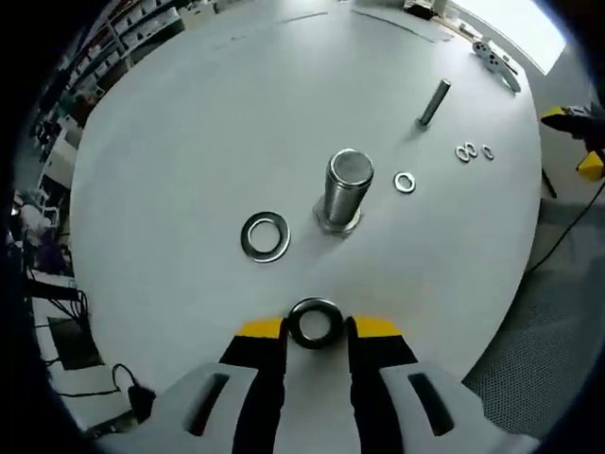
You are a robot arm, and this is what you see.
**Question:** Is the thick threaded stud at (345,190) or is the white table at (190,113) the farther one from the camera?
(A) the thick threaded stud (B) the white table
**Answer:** B

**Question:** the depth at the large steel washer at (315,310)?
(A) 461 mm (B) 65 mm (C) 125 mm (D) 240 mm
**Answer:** C

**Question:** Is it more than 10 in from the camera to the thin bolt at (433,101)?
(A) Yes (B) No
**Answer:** B

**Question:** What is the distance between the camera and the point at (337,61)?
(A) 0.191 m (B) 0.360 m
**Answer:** A

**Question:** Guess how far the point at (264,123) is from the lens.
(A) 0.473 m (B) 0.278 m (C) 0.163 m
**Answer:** C

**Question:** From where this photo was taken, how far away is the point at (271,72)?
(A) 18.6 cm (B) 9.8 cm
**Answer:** A

